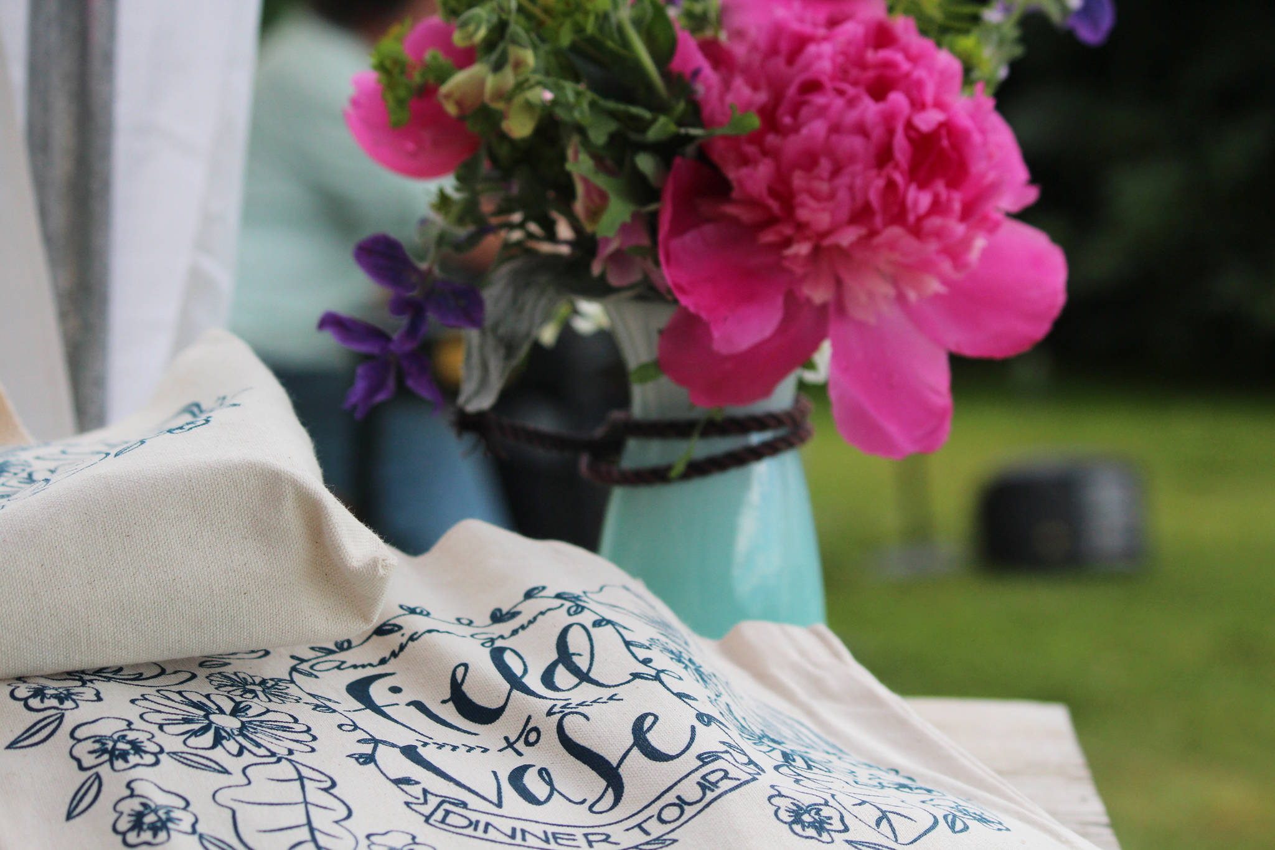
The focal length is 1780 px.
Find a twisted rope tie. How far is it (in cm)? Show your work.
Location: (626, 426)
Edge pixels: (458, 431), (812, 433)
Size in pixels = √((812 − 458)² + (433 − 431)²) = 354 px
Physical size ≈ 12.6 cm
Distance = focal length × physical size ÷ size in pixels = 1780 × 12.6 ÷ 354 = 63.4 cm
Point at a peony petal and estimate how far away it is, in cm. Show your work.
Location: (718, 263)
Edge pixels: (670, 171), (759, 339)
Size in pixels = √((759 − 670)² + (339 − 171)²) = 190 px
Physical size ≈ 6.1 cm
Distance = focal length × physical size ÷ size in pixels = 1780 × 6.1 ÷ 190 = 57.1 cm
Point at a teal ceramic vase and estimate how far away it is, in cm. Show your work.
Location: (715, 512)
Edge pixels: (614, 304), (766, 619)
Size in pixels = √((766 − 614)² + (619 − 304)²) = 350 px
Physical size ≈ 12.2 cm
Distance = focal length × physical size ÷ size in pixels = 1780 × 12.2 ÷ 350 = 62.0 cm
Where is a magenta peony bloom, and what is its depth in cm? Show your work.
Location: (851, 226)
Edge pixels: (782, 4), (916, 448)
Size in pixels = √((916 − 782)² + (448 − 4)²) = 464 px
Physical size ≈ 14.7 cm
Distance = focal length × physical size ÷ size in pixels = 1780 × 14.7 ÷ 464 = 56.4 cm
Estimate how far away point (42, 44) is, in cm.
72.4
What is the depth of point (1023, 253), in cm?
59.2
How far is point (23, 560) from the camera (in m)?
0.444
